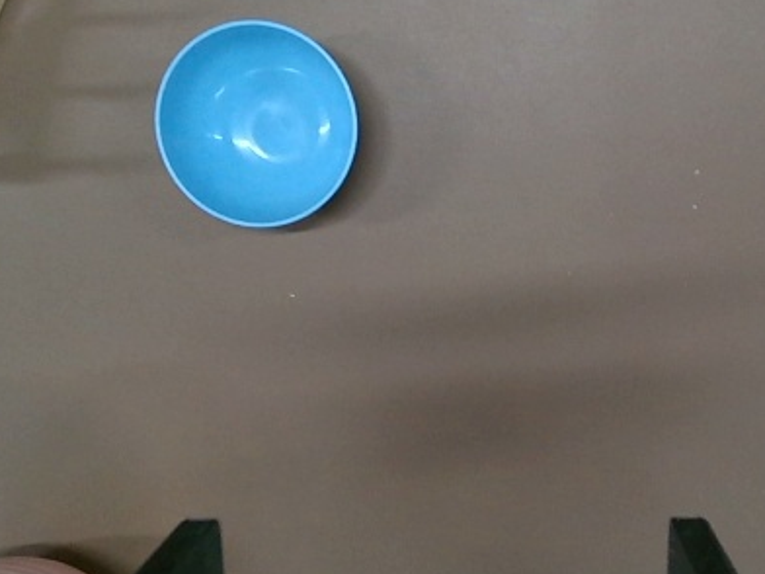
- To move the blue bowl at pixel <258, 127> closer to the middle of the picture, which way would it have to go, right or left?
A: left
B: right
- B
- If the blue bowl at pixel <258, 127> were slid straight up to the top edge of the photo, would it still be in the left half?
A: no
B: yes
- B
